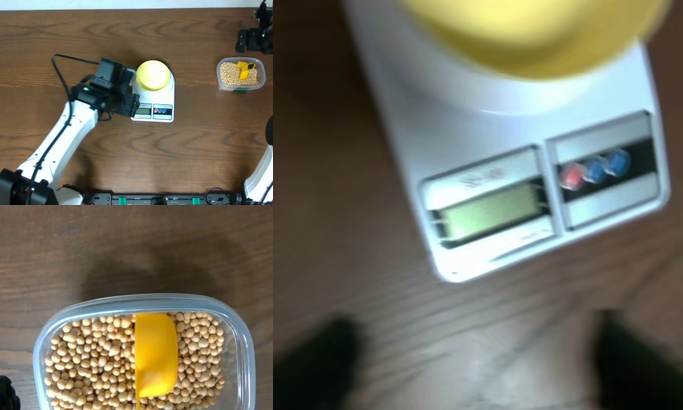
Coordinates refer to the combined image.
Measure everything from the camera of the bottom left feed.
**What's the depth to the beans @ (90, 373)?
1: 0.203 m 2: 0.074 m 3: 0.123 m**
1

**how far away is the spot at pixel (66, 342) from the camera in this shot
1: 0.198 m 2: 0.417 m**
1

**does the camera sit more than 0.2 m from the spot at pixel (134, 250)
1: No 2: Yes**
2

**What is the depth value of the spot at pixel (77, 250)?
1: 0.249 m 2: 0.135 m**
1

